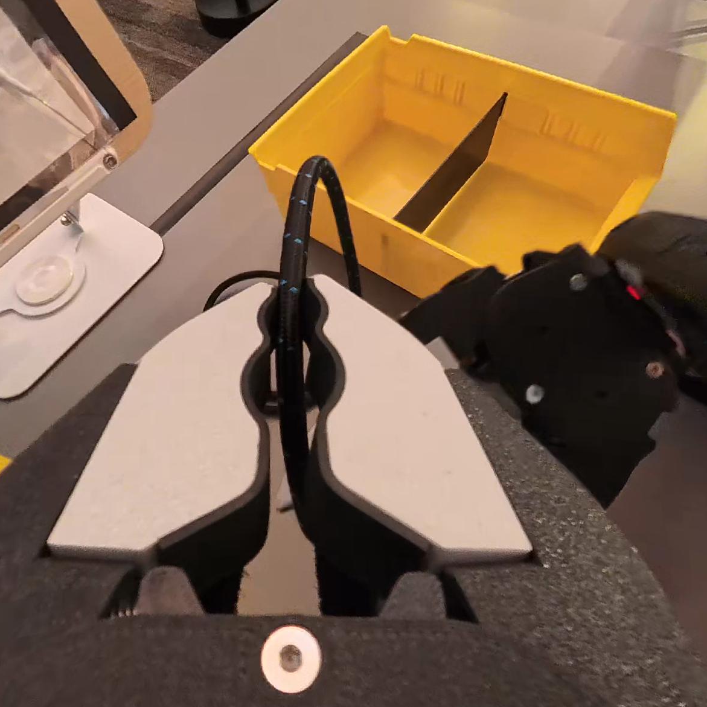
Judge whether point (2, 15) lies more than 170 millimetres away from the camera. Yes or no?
yes
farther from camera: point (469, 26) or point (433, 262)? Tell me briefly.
That's point (469, 26).
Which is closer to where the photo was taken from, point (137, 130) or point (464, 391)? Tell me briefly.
Point (464, 391) sits closer.
